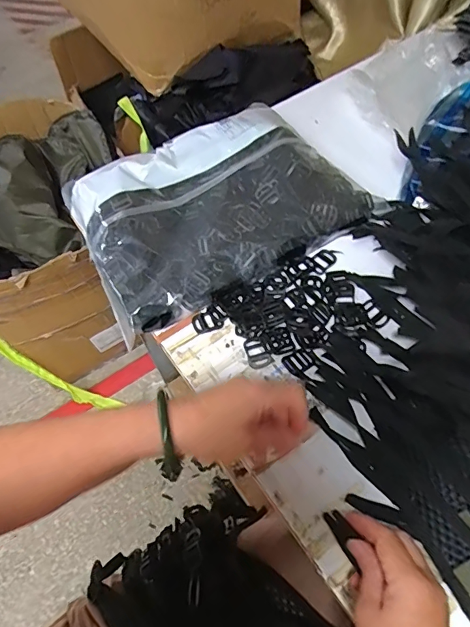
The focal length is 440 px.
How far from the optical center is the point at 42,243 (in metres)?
1.026

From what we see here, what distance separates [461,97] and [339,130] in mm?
186

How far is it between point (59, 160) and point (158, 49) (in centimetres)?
36.5

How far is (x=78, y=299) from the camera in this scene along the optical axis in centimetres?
100.7

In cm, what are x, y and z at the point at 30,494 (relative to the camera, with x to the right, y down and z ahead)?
(-15.8, 14.0, 34.2)

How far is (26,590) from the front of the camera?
1.024m

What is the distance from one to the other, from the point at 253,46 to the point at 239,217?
635mm

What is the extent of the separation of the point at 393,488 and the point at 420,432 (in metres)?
0.060

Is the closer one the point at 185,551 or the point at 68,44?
the point at 185,551

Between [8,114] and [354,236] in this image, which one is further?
[8,114]

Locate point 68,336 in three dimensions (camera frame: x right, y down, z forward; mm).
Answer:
(-414, 58, 1099)

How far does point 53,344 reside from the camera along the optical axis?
1101mm

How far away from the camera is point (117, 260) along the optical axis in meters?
0.539

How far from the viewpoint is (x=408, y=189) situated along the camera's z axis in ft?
1.946

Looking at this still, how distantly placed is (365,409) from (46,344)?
0.865m

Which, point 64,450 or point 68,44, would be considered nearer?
point 64,450

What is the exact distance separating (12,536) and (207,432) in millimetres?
1050

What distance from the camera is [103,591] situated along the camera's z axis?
1.471ft

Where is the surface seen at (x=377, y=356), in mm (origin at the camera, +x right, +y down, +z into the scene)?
(162, 49, 503)

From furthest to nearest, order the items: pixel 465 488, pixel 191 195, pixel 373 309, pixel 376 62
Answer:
pixel 376 62 > pixel 191 195 > pixel 373 309 > pixel 465 488

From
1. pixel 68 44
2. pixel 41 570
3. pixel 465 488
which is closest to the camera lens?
pixel 465 488

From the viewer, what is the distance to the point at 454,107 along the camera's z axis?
585mm

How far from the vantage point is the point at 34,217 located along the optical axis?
979mm
